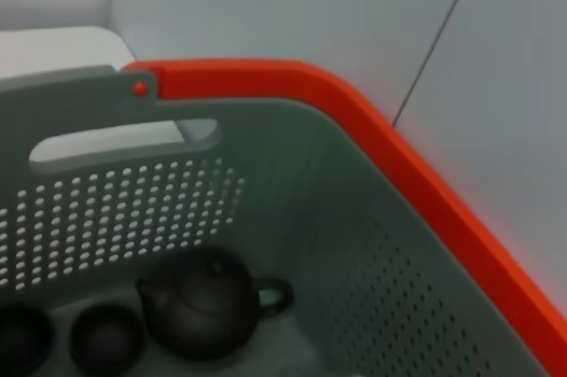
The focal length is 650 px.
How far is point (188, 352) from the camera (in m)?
0.419
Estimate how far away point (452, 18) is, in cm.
34.9
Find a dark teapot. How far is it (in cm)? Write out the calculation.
Location: (210, 304)
Opposite edges: (174, 255), (246, 340)
Size in the image = sqrt((246 - 174)^2 + (340 - 255)^2) = 111 px
Physical size ≈ 7.4 cm
Depth = focal length * physical size / size in the image = 650 * 7.4 / 111 = 43.3 cm
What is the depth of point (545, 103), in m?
0.312
